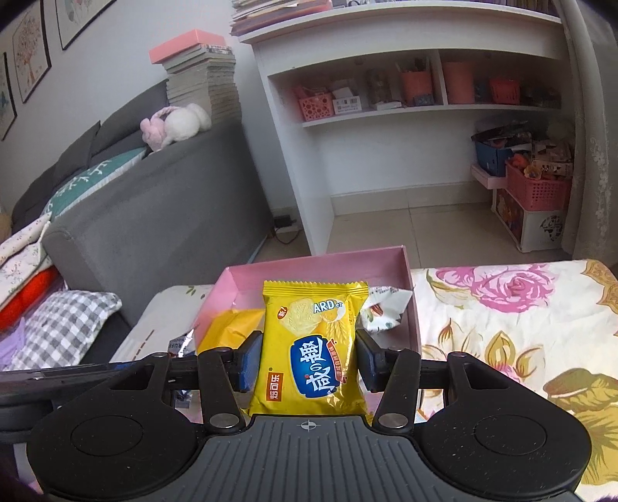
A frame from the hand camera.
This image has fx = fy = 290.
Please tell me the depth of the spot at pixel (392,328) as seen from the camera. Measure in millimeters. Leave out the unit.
267
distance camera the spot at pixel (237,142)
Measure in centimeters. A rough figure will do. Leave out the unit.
93
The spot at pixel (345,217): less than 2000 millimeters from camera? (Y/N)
Y
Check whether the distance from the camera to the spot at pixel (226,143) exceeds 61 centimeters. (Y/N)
Y
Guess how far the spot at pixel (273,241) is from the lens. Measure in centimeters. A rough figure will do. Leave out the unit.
114
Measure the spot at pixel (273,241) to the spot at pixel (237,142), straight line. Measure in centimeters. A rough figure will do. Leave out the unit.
41
